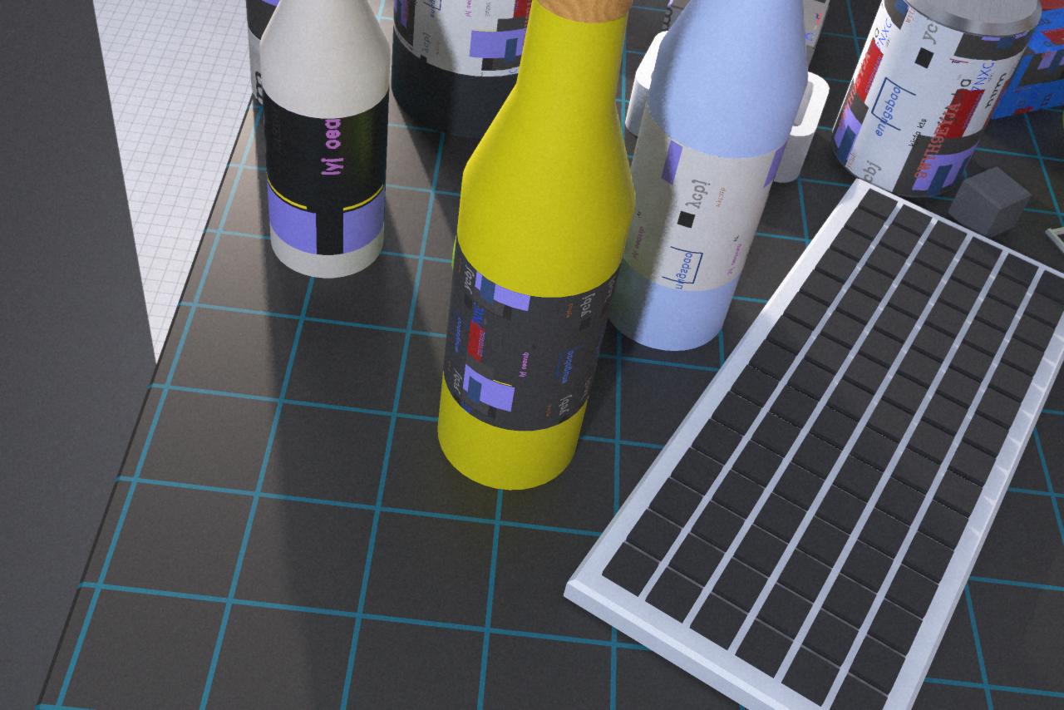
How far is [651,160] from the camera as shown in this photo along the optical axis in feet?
1.627

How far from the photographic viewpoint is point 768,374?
21.24 inches

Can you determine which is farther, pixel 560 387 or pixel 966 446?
pixel 966 446

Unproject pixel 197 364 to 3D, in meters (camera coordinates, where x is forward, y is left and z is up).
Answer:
(0.523, 0.144, -0.004)

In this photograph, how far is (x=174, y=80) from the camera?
1.972 m

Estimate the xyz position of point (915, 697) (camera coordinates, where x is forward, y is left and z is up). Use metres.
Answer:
(0.446, -0.141, -0.126)

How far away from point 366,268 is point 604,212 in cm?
20.3

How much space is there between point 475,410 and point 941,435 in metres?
0.207

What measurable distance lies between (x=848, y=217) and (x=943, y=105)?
0.071 m

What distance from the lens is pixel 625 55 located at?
71.2 centimetres

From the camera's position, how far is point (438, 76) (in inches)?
24.42

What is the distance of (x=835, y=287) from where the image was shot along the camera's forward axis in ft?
1.897

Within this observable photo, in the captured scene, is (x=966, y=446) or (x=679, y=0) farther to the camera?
(x=679, y=0)

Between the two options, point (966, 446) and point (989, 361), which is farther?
point (989, 361)

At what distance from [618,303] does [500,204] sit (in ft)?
0.566

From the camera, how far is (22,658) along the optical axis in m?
1.124

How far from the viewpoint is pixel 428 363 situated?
539mm
